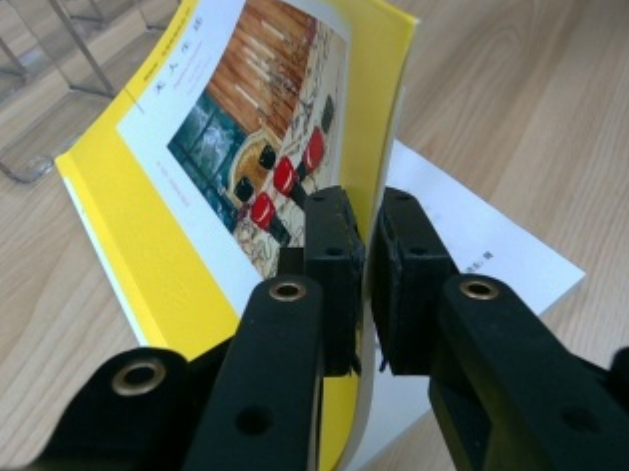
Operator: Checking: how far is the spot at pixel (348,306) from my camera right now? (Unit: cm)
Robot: 8.5 centimetres
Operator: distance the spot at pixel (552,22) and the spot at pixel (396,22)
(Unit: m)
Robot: 0.232 metres
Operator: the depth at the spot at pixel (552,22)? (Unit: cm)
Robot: 26.6 centimetres
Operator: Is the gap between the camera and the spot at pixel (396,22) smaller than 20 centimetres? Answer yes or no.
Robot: yes
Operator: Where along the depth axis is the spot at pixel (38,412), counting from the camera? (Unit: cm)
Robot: 17.1 centimetres
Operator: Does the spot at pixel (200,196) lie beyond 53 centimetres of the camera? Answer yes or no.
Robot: no
